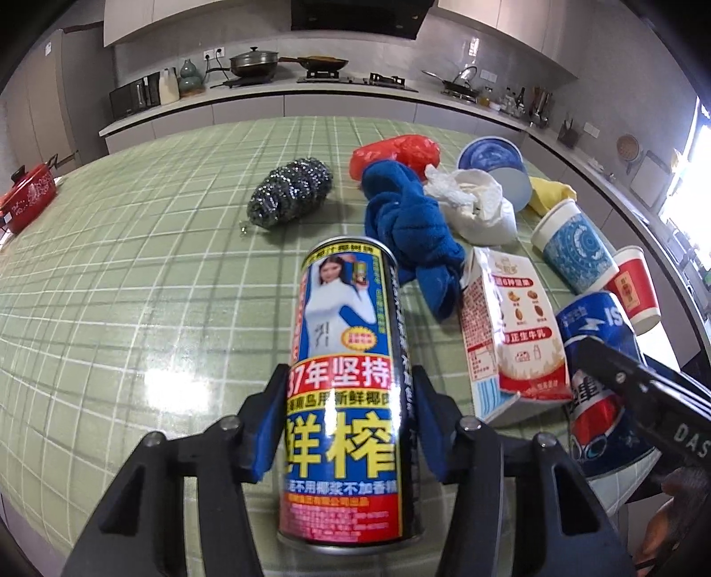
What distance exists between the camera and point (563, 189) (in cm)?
22.7

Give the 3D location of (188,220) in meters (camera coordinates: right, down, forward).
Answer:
(-0.138, -0.072, 0.199)

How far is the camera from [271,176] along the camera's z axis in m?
0.173

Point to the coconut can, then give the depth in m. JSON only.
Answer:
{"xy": [346, 377], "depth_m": 0.084}

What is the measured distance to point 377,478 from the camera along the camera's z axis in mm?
66

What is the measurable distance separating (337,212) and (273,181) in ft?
0.202

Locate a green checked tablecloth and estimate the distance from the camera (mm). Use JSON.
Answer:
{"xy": [133, 275], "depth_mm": 153}

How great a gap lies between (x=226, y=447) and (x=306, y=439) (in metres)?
0.025

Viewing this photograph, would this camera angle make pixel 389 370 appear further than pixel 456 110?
No

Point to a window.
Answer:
(700, 146)

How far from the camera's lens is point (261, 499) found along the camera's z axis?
0.284 feet

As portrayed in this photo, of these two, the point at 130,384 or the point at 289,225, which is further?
the point at 289,225

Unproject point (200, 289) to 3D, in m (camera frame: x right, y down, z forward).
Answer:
(-0.092, -0.009, 0.152)

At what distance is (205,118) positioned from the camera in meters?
1.114

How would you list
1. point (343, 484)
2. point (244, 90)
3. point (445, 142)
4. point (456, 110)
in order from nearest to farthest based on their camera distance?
1. point (343, 484)
2. point (445, 142)
3. point (244, 90)
4. point (456, 110)

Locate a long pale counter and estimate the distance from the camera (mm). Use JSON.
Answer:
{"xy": [276, 96], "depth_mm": 1098}

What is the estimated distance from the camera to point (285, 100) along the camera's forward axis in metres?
1.129

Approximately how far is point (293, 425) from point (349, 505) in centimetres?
3.3

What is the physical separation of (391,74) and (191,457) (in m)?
2.149

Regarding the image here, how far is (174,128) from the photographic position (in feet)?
3.615

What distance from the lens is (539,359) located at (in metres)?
0.105
